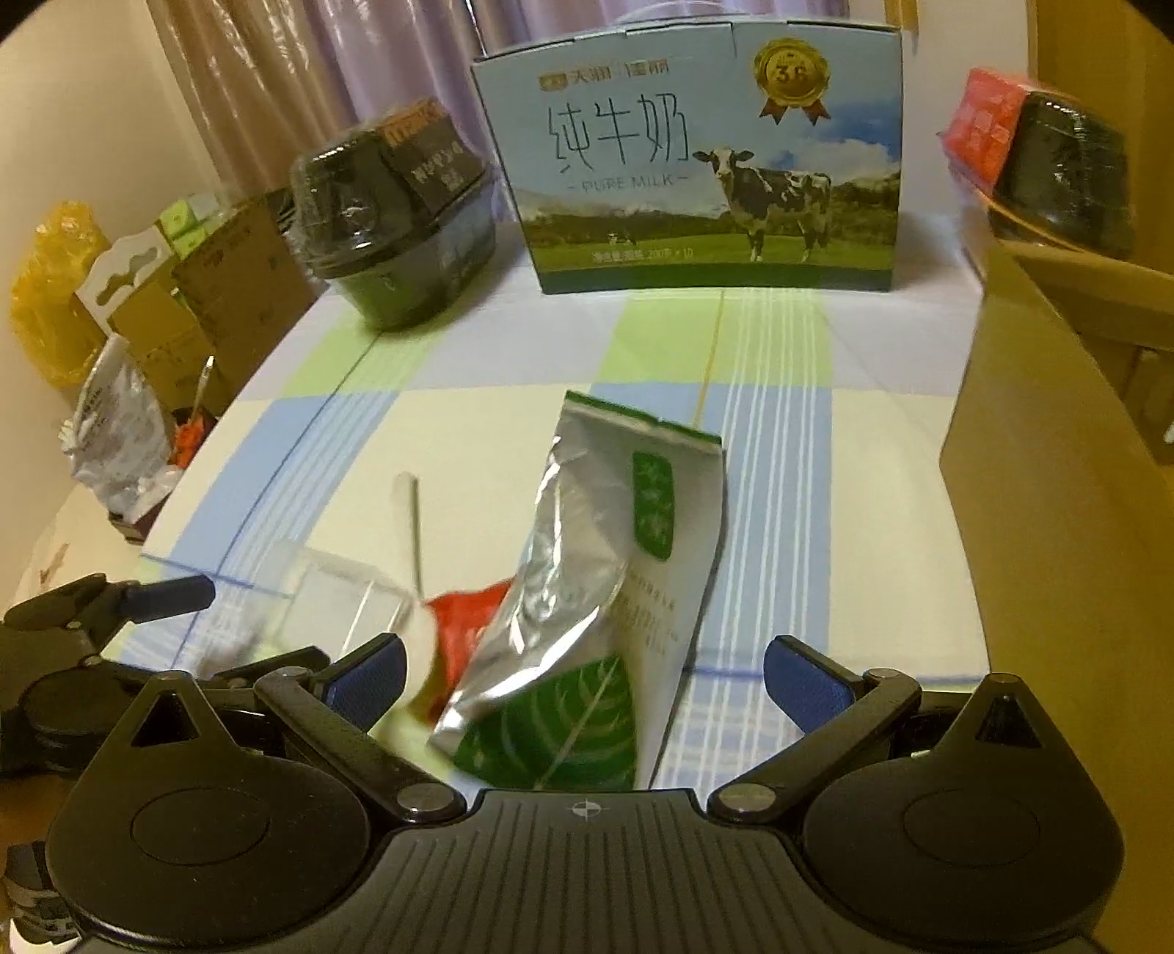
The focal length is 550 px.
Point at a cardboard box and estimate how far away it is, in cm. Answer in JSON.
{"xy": [723, 150], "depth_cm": 29.0}
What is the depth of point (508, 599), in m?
0.228
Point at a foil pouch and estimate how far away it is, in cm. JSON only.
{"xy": [564, 697], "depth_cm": 17.9}
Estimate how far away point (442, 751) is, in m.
0.176
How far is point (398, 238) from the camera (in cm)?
35.8
